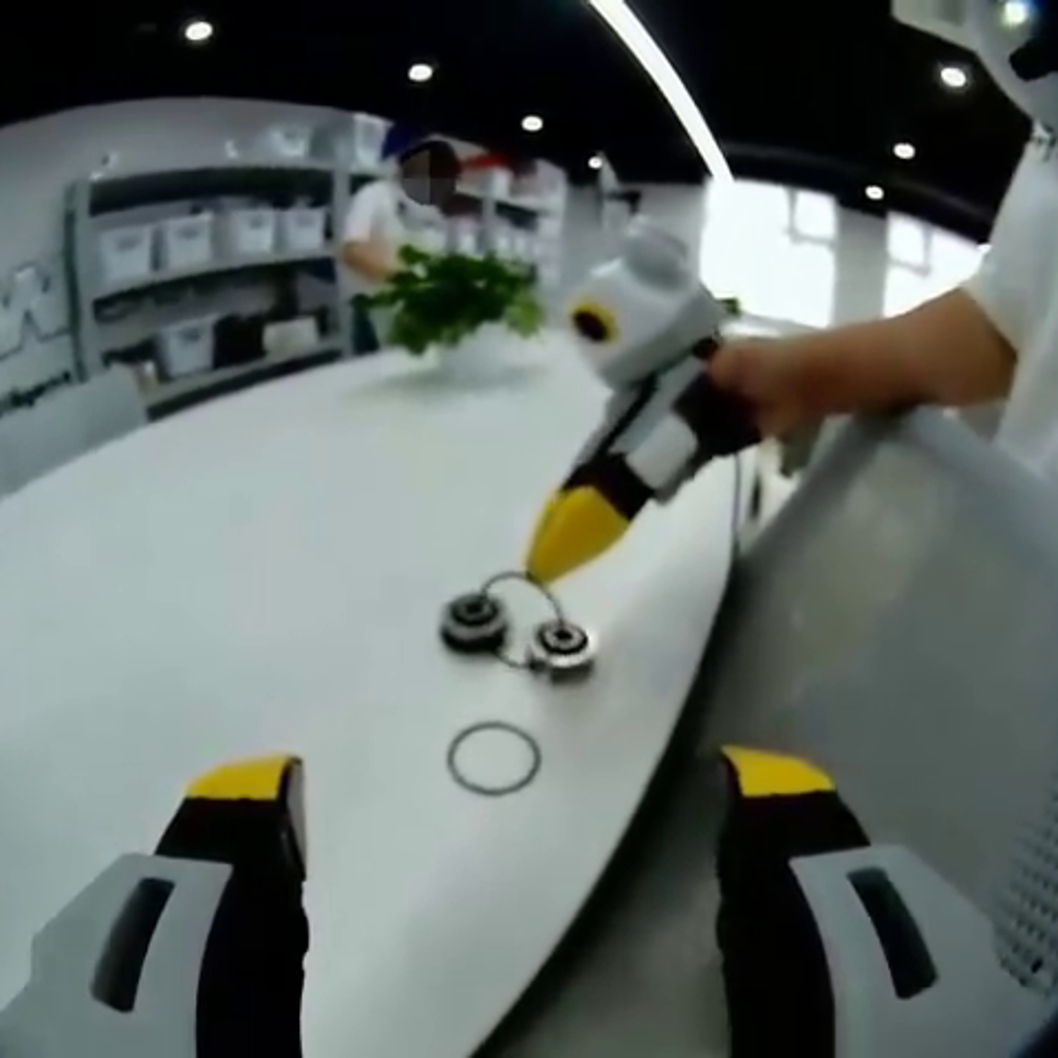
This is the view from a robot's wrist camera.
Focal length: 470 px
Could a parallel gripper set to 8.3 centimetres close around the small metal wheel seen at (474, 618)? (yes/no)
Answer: Yes.
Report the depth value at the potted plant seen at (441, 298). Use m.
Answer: 0.810 metres.
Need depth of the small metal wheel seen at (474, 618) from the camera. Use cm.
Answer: 27.8 centimetres.
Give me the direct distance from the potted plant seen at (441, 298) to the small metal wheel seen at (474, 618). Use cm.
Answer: 74.6 centimetres.
